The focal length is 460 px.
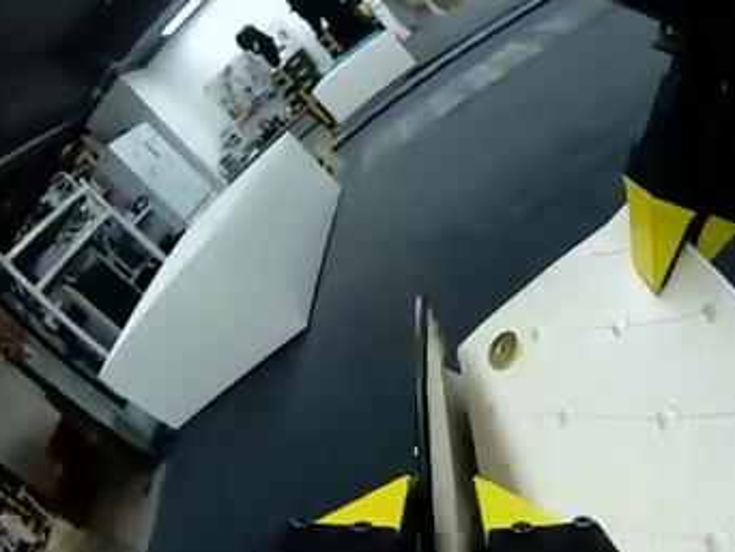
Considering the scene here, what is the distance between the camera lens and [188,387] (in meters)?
0.562

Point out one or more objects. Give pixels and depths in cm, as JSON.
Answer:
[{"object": "white bag", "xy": [678, 480], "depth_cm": 10.8}]

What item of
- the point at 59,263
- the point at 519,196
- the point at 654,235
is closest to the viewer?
the point at 654,235

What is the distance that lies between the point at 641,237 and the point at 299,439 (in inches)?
12.08

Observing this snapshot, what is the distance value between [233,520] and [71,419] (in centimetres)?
303.7

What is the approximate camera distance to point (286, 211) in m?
0.607

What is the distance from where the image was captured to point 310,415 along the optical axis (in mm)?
376

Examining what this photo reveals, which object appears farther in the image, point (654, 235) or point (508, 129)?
point (508, 129)

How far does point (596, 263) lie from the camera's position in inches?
7.49

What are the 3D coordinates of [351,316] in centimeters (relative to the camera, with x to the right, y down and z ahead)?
(-1.6, 4.0, 44.7)

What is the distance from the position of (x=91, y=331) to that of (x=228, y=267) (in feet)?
9.639

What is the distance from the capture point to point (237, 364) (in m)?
0.532

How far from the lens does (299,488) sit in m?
0.317

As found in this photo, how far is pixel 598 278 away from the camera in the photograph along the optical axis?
0.607 ft

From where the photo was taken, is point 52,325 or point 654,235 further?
point 52,325

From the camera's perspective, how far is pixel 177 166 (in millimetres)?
4845

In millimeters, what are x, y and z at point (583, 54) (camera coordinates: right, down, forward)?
(280, -315, 523)

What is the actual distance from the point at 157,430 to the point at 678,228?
3589 millimetres
